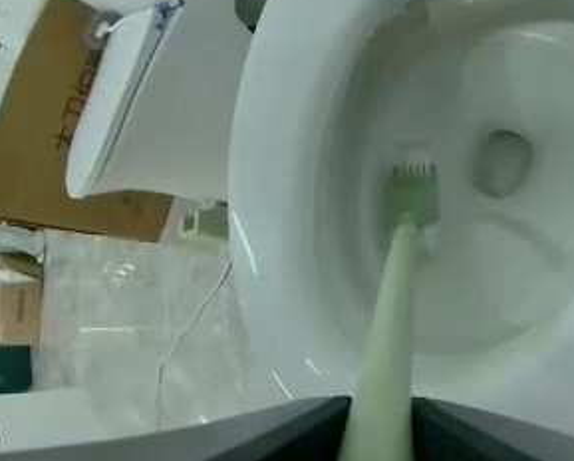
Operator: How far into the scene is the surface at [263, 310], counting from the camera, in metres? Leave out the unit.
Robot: 0.182
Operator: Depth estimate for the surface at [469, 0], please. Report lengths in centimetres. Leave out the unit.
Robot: 22.8
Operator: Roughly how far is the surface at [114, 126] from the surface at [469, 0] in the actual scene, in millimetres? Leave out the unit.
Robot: 594
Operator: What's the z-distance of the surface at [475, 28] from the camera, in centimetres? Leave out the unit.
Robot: 25.0
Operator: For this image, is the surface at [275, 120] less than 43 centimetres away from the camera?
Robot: Yep
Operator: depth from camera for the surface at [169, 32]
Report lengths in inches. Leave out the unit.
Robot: 21.5
